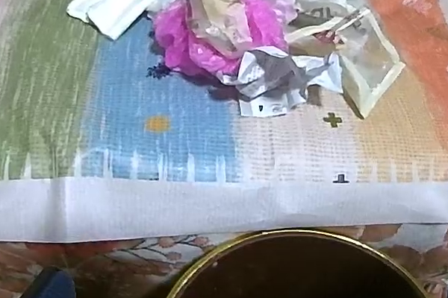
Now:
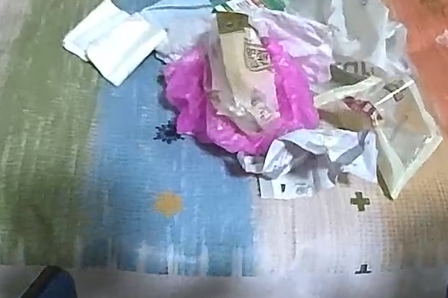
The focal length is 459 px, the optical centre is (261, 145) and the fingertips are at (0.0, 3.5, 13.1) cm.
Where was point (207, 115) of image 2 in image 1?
[189, 44]
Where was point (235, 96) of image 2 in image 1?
[211, 21]
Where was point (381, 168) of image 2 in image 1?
[348, 87]
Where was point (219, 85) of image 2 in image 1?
[197, 15]
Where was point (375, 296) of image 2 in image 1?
[356, 208]
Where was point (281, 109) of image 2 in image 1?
[253, 35]
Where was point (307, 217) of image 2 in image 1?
[283, 132]
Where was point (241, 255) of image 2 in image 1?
[224, 162]
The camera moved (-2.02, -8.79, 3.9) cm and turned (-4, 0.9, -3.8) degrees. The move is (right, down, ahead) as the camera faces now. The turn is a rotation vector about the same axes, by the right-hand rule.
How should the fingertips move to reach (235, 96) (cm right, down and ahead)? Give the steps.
Same point in image 1: (211, 21)
Lens distortion: small
Without the rotation = (211, 21) rotated by (4, -0.9, 3.8) degrees = (212, -18)
Parallax in y = -18 - 96 = -114 px
Pixels from centre = -18 - 145 = -163 px
Depth = (focal length × move down - pixels from centre × move ahead) / parallax = (459 × (-8.79) - (-163) × 3.9) / (-114) = (-4034.61 - (-635.7)) / (-114) = -3398.91 / (-114) = 29.8 cm
Right of the camera = (x - centre x) × depth / focal length = (235 - 261) × 29.8 / 459 = -1.7 cm
Down from the camera = (y - centre y) × depth / focal length = (96 - 145) × 29.8 / 459 = -3.2 cm
Offset = (right, down, depth) - fingertips = (-1.7, -3.2, 29.8) - (0.0, 3.5, 13.1) = (-1.7, -6.7, 16.7) cm
Between the fingers? no
